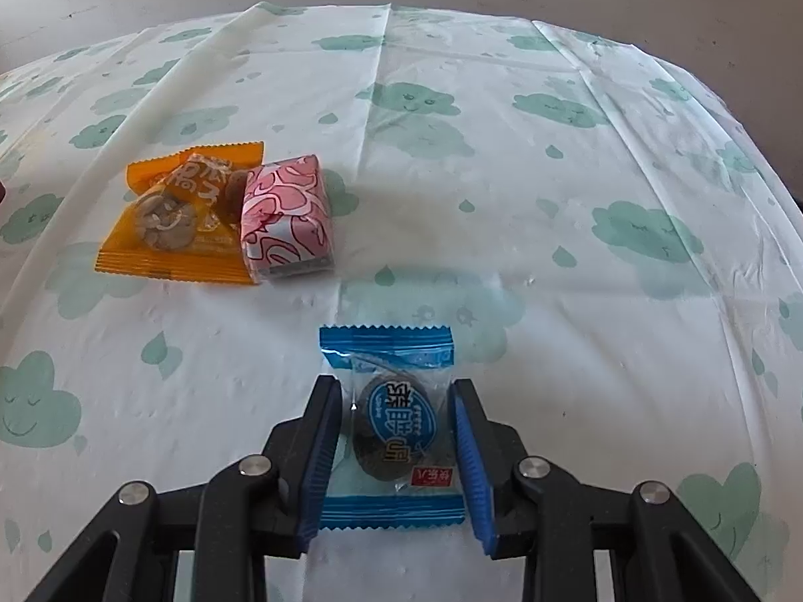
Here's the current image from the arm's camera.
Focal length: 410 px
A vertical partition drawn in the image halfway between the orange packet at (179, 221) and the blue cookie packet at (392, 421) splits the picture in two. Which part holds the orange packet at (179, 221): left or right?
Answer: left
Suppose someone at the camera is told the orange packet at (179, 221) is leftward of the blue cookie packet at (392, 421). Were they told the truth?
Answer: yes
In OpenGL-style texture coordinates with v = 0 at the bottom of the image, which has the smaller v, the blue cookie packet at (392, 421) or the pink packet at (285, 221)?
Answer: the blue cookie packet
